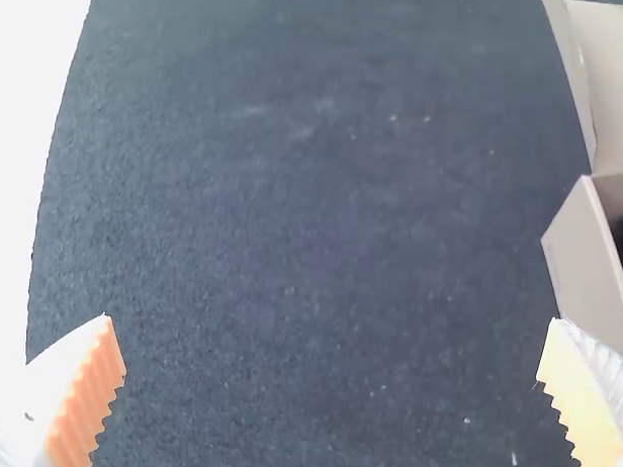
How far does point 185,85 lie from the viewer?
443mm

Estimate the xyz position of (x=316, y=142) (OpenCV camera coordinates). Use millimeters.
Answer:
(3, -67, 409)

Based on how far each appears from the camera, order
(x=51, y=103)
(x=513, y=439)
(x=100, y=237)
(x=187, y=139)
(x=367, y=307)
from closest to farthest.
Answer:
(x=513, y=439) → (x=367, y=307) → (x=100, y=237) → (x=187, y=139) → (x=51, y=103)

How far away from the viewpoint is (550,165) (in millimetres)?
393

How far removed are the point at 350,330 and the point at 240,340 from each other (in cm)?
7.0

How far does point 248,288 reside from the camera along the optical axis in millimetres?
360

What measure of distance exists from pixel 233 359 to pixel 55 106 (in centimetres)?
29.2

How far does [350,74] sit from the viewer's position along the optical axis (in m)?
0.439

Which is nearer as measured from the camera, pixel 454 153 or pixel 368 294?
pixel 368 294

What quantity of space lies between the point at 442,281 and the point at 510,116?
0.157m

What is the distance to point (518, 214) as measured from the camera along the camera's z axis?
1.229 ft

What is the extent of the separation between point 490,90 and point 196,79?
0.802 ft

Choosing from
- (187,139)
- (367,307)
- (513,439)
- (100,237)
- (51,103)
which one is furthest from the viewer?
(51,103)

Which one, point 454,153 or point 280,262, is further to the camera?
point 454,153

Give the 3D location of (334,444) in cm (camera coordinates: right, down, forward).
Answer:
(1.3, 12.5, 31.2)

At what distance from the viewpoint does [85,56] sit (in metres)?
0.474

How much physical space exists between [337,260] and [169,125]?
0.176 metres

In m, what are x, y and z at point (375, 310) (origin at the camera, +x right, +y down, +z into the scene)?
(0.040, 0.049, 0.349)

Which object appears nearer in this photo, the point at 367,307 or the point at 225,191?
the point at 367,307

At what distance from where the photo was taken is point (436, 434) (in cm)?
31.1

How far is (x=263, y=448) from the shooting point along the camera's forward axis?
31.3 cm

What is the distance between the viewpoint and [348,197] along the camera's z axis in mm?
386
